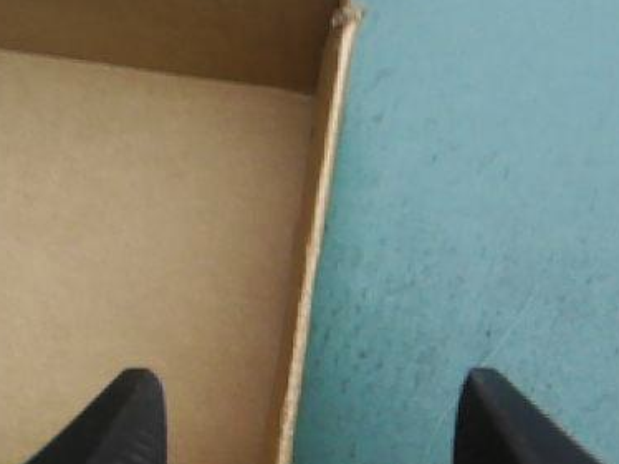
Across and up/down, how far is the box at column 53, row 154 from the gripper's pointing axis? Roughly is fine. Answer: 11 cm left, then 3 cm down
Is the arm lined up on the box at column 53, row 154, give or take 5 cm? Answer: no
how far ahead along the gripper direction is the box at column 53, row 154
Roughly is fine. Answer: about 24 cm
